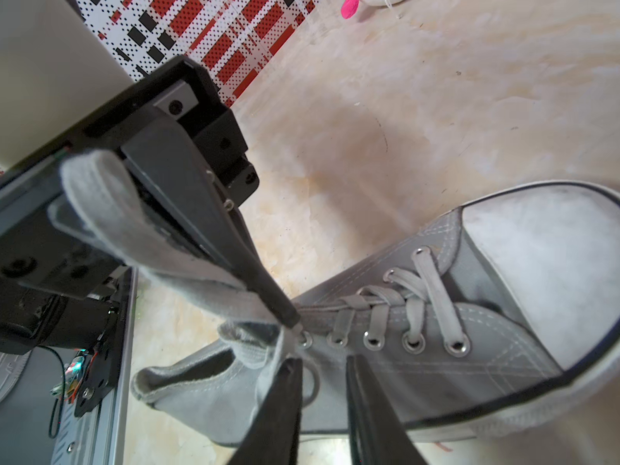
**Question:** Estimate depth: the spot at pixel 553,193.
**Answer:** 10.4 cm.

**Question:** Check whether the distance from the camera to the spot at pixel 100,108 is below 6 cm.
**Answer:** Nope

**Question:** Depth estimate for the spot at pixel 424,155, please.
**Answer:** That's 19.9 cm.

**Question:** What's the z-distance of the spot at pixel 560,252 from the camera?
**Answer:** That's 9.4 cm.

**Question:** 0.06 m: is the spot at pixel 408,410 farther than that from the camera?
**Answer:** Yep

